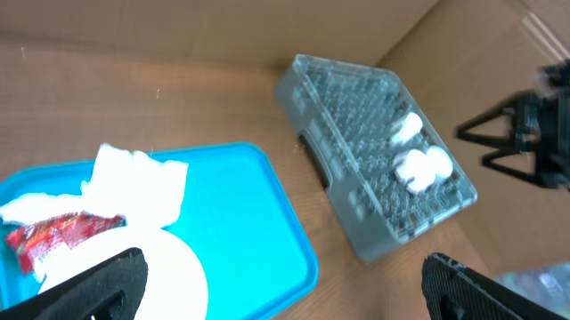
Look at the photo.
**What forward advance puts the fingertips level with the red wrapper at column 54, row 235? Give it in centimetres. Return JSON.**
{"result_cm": 19.0}

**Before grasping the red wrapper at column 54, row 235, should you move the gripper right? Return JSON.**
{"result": false}

